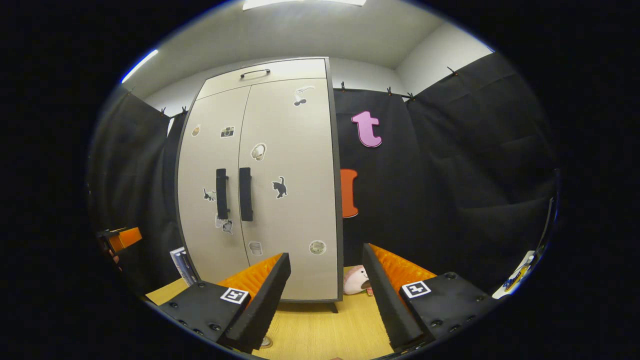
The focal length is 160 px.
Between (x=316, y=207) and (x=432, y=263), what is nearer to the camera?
(x=316, y=207)

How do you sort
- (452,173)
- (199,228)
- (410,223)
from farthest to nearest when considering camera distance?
(410,223), (452,173), (199,228)

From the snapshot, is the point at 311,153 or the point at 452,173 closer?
the point at 311,153

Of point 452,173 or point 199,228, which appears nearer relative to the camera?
point 199,228

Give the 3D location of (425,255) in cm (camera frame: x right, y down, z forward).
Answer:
(72.0, 55.6, 82.0)

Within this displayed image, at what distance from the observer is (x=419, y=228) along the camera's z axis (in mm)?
925

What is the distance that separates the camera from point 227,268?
382mm

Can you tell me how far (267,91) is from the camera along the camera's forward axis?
0.422m

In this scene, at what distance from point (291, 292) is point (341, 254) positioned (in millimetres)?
226

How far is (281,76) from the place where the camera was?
0.431 meters

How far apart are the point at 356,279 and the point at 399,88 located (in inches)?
85.19

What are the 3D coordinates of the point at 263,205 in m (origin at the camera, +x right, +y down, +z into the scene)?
(-0.150, 0.065, 0.399)

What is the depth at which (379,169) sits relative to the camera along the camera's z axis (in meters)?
1.008

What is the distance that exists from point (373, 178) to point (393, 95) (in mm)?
802

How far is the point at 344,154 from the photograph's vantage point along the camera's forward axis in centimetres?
103.3

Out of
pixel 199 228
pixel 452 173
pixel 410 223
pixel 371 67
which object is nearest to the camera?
pixel 199 228

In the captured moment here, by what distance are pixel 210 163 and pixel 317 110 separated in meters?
0.370

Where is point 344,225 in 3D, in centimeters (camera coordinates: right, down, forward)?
(15.9, 31.0, 101.6)

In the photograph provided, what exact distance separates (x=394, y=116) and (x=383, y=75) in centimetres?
109.4

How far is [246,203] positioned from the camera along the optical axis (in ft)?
1.170

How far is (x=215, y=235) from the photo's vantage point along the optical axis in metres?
0.387

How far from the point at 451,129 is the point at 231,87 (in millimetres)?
1130

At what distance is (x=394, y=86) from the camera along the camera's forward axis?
144.3 centimetres
